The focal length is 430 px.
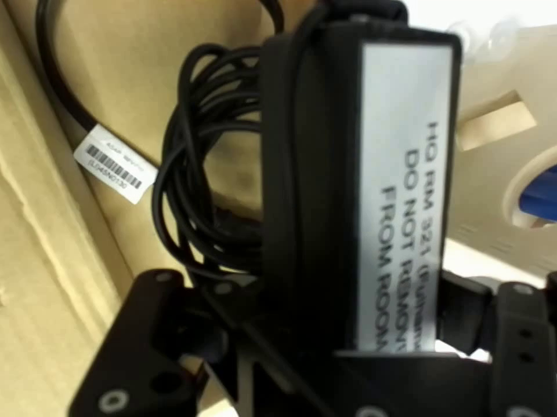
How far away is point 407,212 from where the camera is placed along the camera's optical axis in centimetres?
10.7

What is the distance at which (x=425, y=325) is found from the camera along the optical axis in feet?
0.40

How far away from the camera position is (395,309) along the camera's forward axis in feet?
0.37

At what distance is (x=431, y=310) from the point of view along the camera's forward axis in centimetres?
12.4

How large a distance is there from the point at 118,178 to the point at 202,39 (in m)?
0.07

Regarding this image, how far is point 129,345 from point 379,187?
0.07 m

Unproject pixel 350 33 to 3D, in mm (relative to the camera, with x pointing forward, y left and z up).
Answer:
(88, -15, 36)

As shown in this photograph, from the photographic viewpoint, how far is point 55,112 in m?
0.17

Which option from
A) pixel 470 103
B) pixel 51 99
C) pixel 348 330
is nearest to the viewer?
pixel 348 330

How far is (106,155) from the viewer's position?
188 millimetres

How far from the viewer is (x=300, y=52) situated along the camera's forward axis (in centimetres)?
9.4

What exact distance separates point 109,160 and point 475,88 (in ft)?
0.67

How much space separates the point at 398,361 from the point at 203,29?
0.542 feet

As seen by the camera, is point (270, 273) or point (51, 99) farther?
point (51, 99)

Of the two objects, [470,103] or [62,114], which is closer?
[62,114]

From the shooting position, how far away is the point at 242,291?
0.12 m

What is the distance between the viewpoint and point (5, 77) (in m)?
0.13

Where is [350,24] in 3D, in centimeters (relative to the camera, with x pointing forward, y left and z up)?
(8.8, -1.5, 3.8)

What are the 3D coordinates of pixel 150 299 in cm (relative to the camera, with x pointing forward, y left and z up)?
(11.0, 3.4, -2.4)

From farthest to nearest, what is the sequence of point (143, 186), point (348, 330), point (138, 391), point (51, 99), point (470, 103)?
1. point (470, 103)
2. point (143, 186)
3. point (51, 99)
4. point (348, 330)
5. point (138, 391)

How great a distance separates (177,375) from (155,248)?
0.13 metres

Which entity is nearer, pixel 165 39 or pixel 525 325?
pixel 525 325
